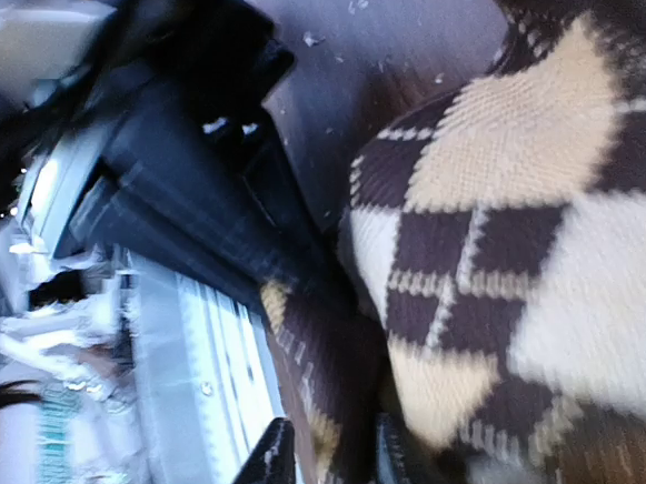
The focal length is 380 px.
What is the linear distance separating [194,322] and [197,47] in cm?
22.1

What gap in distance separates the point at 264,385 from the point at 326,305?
0.321ft

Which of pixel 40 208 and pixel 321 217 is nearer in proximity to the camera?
pixel 40 208

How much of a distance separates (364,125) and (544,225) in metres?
0.078

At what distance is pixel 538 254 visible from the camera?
0.062 m

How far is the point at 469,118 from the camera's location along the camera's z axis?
78 mm

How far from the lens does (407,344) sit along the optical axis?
8.5cm

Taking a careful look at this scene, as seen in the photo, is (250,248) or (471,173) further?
(250,248)

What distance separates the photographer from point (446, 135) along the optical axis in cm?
8.1

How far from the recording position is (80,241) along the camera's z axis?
99 mm

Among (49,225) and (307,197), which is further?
(307,197)

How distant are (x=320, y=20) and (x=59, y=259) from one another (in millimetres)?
144

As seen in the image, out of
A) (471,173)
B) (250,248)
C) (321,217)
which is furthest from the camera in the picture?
(321,217)

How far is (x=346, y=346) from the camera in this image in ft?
0.302

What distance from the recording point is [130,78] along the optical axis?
0.083 meters

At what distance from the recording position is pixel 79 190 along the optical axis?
9.0cm

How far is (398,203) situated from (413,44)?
0.182 feet

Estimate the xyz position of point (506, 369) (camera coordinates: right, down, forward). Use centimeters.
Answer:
(3.6, 2.5, 6.6)

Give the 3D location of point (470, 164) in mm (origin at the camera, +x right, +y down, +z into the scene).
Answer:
(31, -16, 75)

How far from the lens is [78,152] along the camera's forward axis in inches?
3.44

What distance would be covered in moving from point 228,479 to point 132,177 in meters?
0.219

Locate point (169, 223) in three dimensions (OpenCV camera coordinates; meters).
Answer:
(-0.040, -0.005, 0.094)

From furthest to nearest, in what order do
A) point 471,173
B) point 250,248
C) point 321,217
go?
point 321,217
point 250,248
point 471,173
